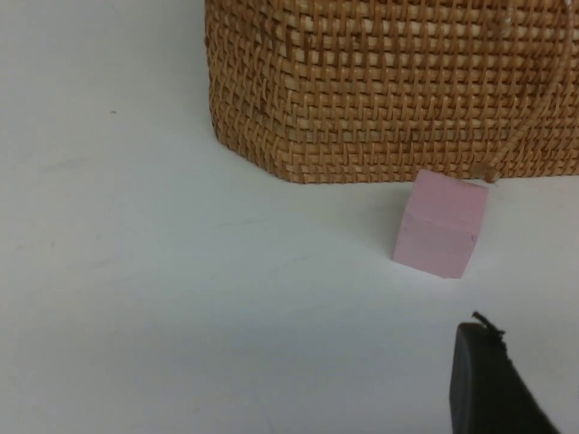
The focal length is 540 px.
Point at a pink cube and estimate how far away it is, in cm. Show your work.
Pixel: (448, 201)
Opposite edges: (426, 272), (454, 179)
Span in pixels = √((454 − 426)² + (272 − 179)²) = 97 px
Physical span ≈ 4.7 cm
Distance = focal length × physical span / span in pixels = 540 × 4.7 / 97 = 26.2 cm
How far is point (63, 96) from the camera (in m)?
0.338
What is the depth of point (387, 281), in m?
0.261
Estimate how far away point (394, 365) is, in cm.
23.0
